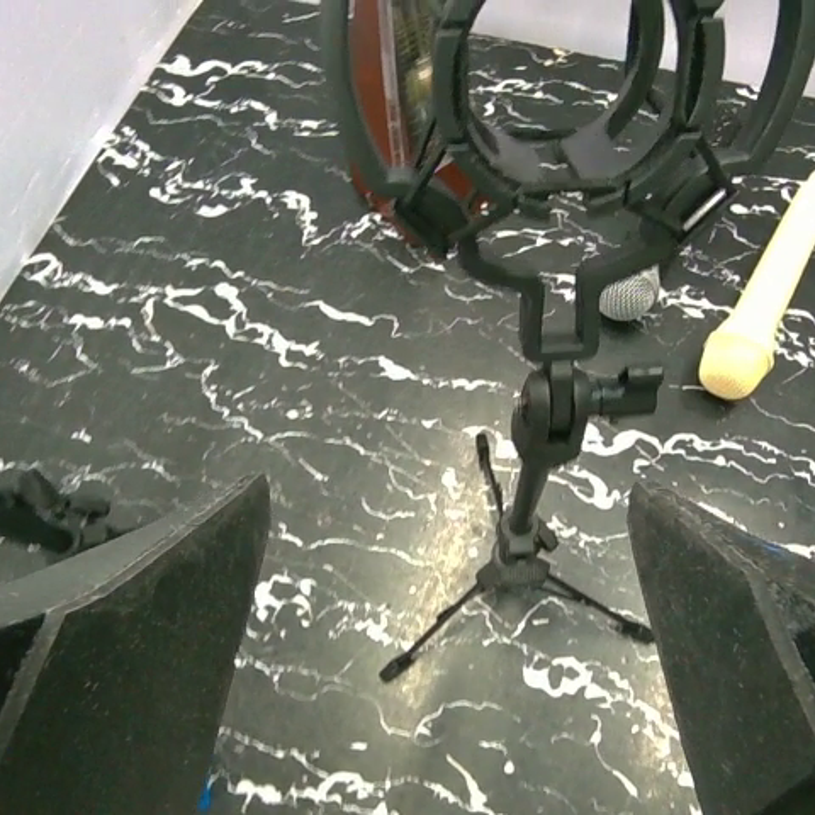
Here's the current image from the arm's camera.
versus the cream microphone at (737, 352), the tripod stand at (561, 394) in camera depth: closer
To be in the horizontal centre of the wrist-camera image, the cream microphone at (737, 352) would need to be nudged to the left.
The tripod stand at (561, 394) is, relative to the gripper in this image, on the right.
